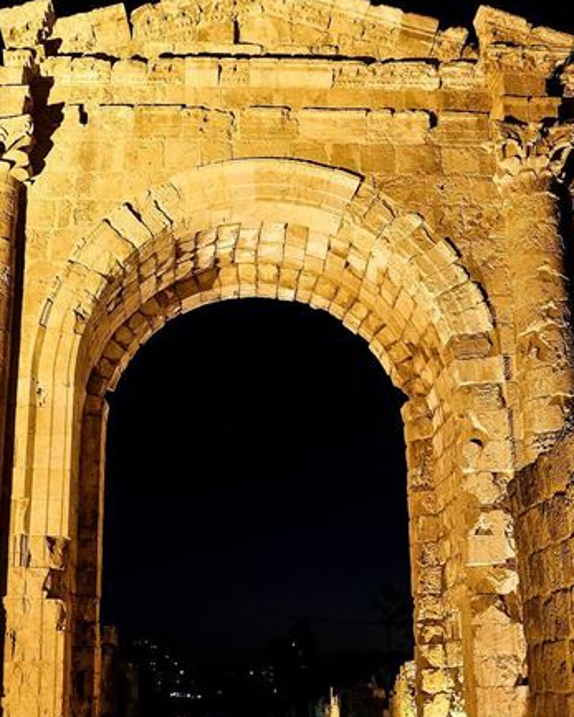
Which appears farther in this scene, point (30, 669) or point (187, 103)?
point (187, 103)

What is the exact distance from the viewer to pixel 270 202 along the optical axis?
36.7 feet

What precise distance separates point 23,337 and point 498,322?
4890 millimetres

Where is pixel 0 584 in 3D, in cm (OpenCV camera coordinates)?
(-275, 217, 962)

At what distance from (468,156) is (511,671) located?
5488 millimetres

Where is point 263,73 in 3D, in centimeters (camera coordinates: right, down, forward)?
(-26, -313, 1139)

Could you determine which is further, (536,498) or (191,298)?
(191,298)

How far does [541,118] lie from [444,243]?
71.2 inches

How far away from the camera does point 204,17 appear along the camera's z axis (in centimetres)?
1158

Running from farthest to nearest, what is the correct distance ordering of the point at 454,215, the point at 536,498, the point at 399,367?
1. the point at 399,367
2. the point at 454,215
3. the point at 536,498

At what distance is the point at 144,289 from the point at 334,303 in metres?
2.59

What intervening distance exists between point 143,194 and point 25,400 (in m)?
2.56

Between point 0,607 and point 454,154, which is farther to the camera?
point 454,154

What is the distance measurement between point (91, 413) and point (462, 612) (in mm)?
5139

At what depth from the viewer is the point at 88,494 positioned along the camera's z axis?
1230 centimetres

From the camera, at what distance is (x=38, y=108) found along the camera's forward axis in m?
11.2

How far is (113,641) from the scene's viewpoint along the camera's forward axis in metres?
14.2

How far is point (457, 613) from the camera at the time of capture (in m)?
11.1

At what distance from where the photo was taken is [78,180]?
11.0 m

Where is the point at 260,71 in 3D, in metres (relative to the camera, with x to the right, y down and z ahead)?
(-0.29, -3.15, 11.39)

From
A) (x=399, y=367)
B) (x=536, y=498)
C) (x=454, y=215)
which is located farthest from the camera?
(x=399, y=367)

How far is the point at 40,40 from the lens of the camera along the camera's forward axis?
11370 millimetres

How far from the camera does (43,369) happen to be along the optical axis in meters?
10.4
